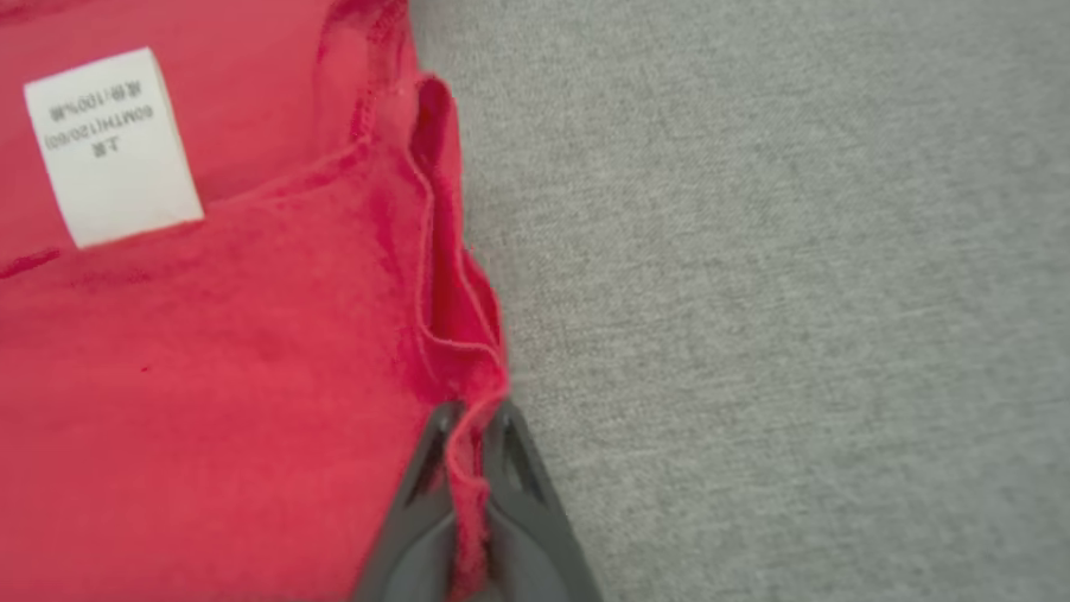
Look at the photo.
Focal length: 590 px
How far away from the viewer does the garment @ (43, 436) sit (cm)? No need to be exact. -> About 11 centimetres
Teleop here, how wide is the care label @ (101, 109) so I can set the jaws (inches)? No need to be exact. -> About 1 inch
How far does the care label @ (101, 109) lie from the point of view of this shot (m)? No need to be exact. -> About 0.11 metres
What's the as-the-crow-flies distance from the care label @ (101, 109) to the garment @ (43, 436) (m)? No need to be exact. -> About 0.06 metres
